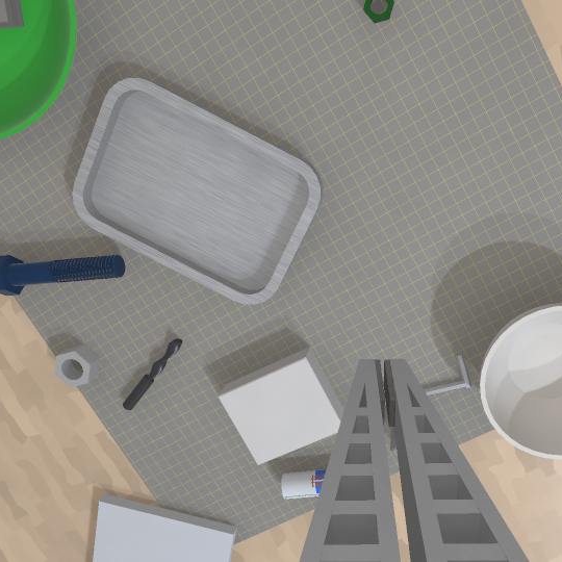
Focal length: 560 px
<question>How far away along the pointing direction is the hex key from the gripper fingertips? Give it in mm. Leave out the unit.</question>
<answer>206</answer>
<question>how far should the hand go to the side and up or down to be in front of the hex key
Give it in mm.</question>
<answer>right: 68, then down: 145</answer>
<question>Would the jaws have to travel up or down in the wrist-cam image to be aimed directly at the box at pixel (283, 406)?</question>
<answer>down</answer>
